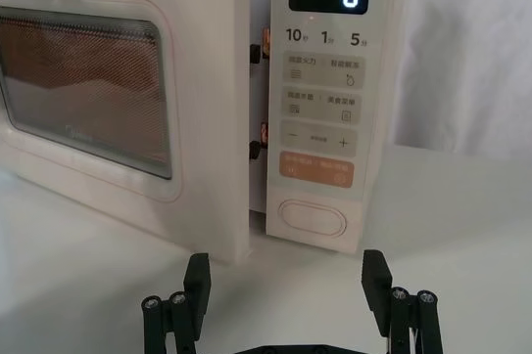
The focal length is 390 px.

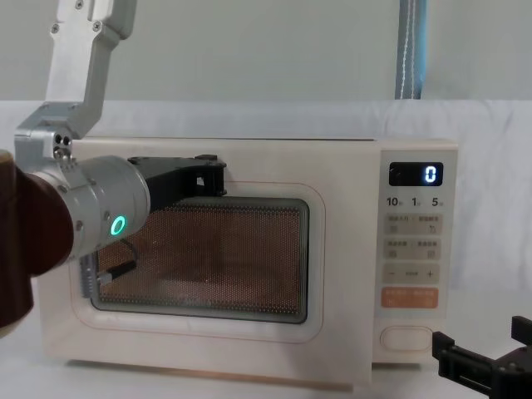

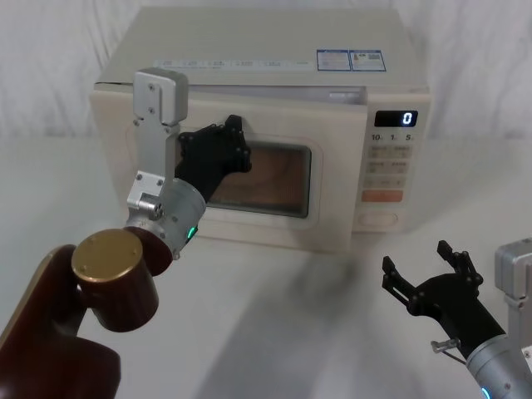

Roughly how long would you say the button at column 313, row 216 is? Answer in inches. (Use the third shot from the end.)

2.3 inches

